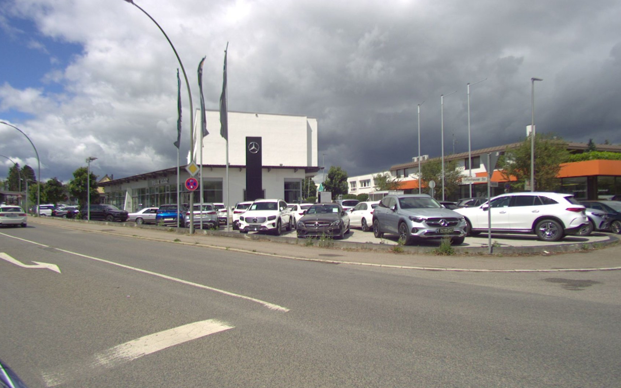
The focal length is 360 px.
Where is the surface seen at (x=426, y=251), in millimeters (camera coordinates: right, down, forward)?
(3373, 1622, 10780)

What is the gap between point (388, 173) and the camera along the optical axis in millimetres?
62315

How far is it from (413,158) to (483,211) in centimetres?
5000

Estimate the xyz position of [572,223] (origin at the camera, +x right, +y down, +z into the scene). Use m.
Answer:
(8.43, 0.92, 12.14)

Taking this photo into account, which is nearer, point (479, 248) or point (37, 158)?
point (479, 248)

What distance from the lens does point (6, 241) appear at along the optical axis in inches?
572

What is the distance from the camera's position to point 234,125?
38.4 meters

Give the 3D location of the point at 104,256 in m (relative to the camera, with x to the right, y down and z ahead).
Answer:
(-6.05, 1.78, 10.44)

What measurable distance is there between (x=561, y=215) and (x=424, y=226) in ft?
16.6

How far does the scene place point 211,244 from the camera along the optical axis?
13938 millimetres

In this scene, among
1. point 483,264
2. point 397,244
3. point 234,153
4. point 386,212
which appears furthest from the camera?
point 234,153

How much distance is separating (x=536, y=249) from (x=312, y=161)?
32011 millimetres

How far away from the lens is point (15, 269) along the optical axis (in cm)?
801

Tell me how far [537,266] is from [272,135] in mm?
33362

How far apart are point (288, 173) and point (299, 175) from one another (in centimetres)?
128

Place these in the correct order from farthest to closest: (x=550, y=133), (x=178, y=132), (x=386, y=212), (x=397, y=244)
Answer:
(x=550, y=133) → (x=178, y=132) → (x=386, y=212) → (x=397, y=244)

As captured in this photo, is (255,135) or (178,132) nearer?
(178,132)

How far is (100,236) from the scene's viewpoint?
1816 centimetres

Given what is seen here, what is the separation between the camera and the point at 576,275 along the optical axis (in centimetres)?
775

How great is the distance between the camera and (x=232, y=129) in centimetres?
3829

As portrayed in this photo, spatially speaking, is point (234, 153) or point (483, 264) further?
point (234, 153)

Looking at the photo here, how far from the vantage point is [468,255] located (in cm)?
1035

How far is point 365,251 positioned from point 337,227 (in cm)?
252
